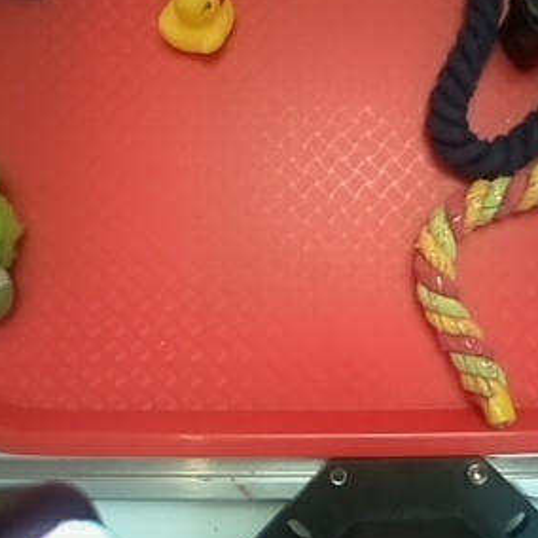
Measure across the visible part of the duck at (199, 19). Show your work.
True size ~ 3.3 cm
Edge pixels: (166, 4), (231, 33)
Size in pixels = sqrt((231 - 166)**2 + (33 - 4)**2) = 71 px
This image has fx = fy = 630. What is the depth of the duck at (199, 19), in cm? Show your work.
Depth = focal length * true size / size in pixels = 630 * 3.3 / 71 = 29.3 cm
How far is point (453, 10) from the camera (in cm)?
29.0
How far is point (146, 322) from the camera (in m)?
0.28
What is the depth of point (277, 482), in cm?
28.3
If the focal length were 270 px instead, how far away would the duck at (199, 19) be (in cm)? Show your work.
Depth = focal length * true size / size in pixels = 270 * 3.3 / 71 = 12.5 cm
